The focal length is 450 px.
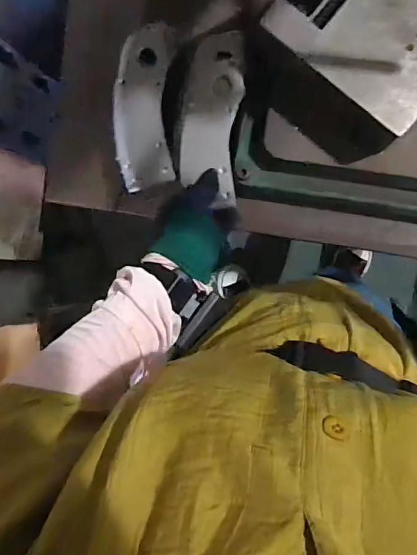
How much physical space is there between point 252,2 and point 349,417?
1.326 feet

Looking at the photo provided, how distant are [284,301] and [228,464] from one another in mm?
228

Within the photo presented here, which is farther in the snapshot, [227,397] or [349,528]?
[227,397]

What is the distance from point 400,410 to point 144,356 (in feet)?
0.81

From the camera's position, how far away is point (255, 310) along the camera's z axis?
436mm

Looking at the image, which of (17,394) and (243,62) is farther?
(243,62)

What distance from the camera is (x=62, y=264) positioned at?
4.199 ft

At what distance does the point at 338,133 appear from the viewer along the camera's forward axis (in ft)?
1.75

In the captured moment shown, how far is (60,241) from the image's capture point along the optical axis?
1.26 meters

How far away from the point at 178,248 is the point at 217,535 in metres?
0.30

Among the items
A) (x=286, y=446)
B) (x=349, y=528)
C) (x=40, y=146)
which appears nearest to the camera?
(x=349, y=528)

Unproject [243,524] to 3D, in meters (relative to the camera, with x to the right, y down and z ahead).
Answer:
(0.015, 0.108, 0.198)

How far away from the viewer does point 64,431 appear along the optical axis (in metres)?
0.33

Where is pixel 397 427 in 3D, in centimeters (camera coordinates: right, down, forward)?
(9.8, 7.8, 23.3)

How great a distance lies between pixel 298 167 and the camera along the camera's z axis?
21.77 inches

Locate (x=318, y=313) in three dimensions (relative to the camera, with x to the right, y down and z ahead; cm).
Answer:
(9.6, 3.2, 39.2)

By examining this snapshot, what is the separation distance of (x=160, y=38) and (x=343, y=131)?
9.37 inches

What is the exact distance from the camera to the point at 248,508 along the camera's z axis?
0.20m

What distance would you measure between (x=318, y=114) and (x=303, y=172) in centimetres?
7.0

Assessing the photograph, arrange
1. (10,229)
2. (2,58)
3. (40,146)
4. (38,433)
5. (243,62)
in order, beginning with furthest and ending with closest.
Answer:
(10,229)
(40,146)
(2,58)
(243,62)
(38,433)

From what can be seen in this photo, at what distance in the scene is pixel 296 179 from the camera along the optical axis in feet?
1.87

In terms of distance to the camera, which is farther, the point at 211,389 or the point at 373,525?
the point at 211,389

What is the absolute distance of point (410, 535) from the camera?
0.20 meters
